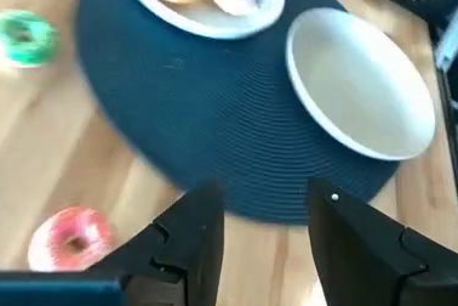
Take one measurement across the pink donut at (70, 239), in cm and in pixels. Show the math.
Actual span ≈ 5.0 cm
Opposite edges: (32, 239), (115, 239)
Apparent span = 115 - 32 = 83 px
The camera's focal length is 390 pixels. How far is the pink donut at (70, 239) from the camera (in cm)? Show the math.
Distance = focal length × actual span / apparent span = 390 × 5.0 / 83 = 23.5 cm
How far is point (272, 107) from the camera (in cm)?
39.8
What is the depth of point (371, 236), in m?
0.07
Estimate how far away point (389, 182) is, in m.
0.42
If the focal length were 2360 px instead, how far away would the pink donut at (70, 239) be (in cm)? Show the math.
Distance = focal length × actual span / apparent span = 2360 × 5.0 / 83 = 142.2 cm
